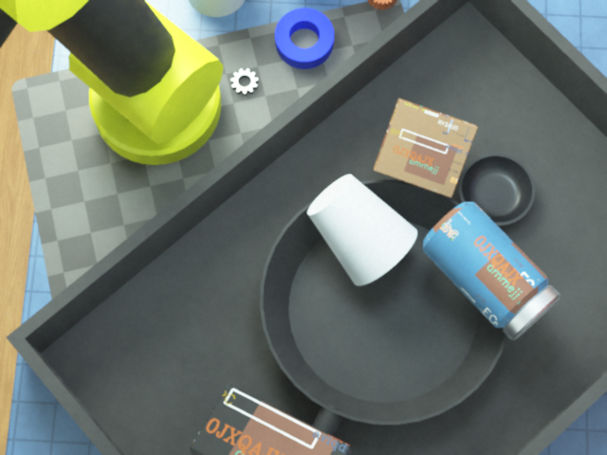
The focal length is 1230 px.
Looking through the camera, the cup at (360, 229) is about one hundred fifteen centimetres away.
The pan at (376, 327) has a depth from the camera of one hundred twenty-one centimetres.
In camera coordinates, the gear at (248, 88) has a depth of one hundred twenty-eight centimetres.
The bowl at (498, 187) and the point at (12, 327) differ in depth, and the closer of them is the bowl at (498, 187).
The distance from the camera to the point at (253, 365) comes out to one hundred twenty centimetres.
